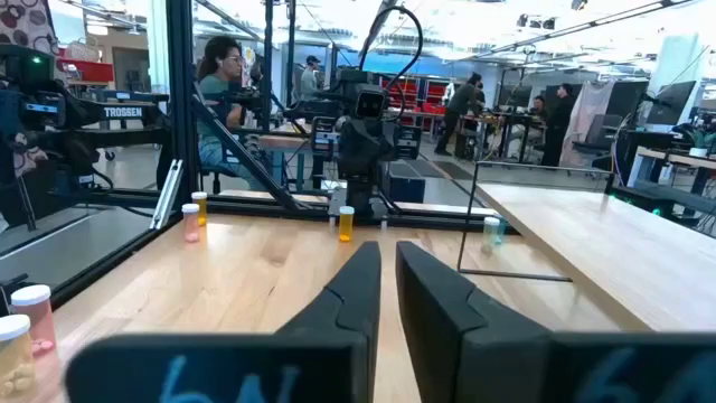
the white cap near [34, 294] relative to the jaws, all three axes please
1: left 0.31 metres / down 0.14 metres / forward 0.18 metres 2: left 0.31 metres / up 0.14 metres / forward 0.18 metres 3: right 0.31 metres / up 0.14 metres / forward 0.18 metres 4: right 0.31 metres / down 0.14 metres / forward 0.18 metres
1
